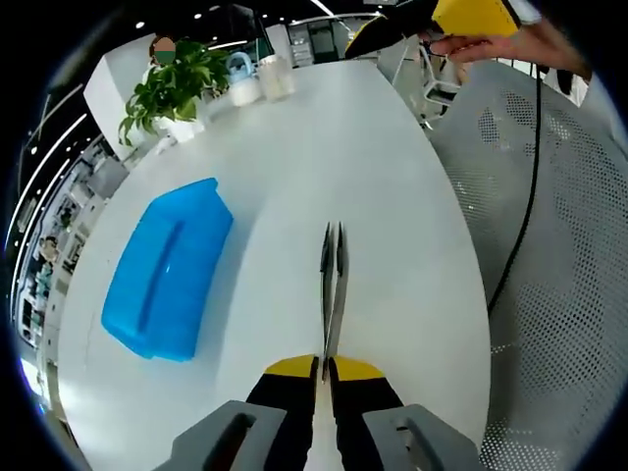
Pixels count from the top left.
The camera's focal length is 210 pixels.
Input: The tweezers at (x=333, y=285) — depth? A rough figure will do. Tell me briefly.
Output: Somewhere near 16 cm.
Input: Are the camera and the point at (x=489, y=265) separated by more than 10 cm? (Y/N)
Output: Y
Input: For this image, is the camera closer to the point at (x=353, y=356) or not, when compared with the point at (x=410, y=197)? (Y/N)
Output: Y
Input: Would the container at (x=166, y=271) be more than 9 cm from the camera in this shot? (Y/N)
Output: Y
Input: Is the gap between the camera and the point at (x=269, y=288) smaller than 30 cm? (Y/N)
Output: Y
